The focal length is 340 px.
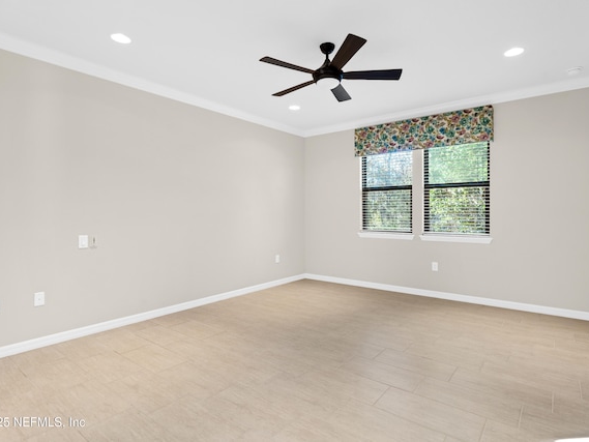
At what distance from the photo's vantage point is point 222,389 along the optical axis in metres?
2.35

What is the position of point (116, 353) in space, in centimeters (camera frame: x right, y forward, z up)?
(-153, 297, -114)

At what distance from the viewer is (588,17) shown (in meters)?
2.48

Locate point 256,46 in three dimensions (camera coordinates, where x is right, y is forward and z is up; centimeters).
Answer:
(-34, 300, 154)

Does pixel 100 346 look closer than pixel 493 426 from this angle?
No

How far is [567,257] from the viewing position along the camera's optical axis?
3789 millimetres

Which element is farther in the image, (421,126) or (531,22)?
(421,126)

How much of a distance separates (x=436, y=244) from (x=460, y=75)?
224cm

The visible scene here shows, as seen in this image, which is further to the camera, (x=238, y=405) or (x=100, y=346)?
(x=100, y=346)

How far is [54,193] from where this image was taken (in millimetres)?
3190

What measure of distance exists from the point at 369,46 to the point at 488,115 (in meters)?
2.21

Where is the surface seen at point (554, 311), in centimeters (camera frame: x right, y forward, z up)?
(303, 389, -105)

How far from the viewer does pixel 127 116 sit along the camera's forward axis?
12.2 feet

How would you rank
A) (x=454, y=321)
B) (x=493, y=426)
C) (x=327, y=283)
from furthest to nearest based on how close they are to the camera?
(x=327, y=283) > (x=454, y=321) > (x=493, y=426)

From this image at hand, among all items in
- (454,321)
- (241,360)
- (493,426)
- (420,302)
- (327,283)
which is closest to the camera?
(493,426)

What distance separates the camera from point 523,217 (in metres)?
4.05

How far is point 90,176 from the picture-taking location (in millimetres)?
3429

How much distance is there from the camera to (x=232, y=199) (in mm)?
4880

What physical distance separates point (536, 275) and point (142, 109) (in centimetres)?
497

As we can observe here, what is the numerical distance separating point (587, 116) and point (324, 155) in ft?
11.5

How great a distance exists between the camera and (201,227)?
14.7 ft

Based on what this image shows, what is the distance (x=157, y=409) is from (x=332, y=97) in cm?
371

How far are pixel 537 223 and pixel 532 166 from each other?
2.24ft
